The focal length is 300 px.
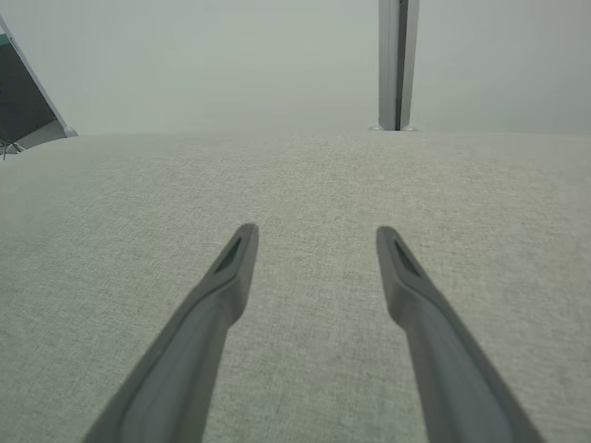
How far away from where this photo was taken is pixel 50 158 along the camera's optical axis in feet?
1.461

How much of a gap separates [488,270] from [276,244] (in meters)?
0.134

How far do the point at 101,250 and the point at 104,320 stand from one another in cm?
7.3

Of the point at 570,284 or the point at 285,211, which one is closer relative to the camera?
the point at 570,284

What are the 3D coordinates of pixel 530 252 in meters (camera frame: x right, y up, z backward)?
(0.143, -0.019, -0.172)

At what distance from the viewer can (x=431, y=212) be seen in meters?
0.213

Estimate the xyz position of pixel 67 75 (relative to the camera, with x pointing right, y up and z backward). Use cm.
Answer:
(-61.3, 39.4, -83.6)

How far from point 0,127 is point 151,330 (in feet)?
6.199

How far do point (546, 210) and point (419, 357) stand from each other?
200 mm

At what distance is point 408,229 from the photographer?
202mm

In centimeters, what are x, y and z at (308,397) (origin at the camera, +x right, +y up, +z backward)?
(0.6, -7.9, -13.6)

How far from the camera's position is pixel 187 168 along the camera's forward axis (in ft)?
1.087

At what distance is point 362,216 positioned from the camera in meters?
0.220

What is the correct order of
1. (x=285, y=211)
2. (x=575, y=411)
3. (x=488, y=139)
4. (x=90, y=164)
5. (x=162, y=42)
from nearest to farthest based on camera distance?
(x=575, y=411) < (x=285, y=211) < (x=488, y=139) < (x=90, y=164) < (x=162, y=42)

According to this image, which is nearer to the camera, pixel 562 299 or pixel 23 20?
pixel 562 299

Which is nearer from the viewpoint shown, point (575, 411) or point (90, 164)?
point (575, 411)

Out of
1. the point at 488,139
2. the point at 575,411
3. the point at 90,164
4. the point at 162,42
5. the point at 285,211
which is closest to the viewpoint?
the point at 575,411

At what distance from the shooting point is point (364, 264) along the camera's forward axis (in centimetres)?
18.5

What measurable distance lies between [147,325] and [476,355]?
175 millimetres

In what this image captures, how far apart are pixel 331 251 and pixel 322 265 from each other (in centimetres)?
1.3

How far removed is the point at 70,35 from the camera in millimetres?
748

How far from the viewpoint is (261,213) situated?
0.242 metres

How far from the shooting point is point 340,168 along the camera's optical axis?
0.926 feet
